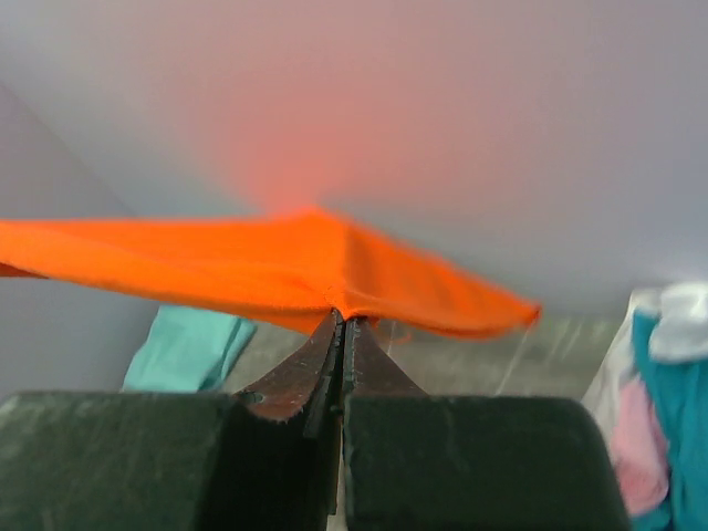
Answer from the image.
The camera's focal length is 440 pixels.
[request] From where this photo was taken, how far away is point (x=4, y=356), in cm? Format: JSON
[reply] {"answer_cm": 75.9}
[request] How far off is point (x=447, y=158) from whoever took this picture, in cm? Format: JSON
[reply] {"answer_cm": 52.5}
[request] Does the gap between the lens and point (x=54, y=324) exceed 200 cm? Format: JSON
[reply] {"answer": false}
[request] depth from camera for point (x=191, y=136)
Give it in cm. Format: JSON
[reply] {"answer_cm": 66.5}
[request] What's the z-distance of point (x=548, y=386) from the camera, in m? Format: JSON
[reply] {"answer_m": 0.610}
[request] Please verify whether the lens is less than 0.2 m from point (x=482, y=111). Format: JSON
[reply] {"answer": false}
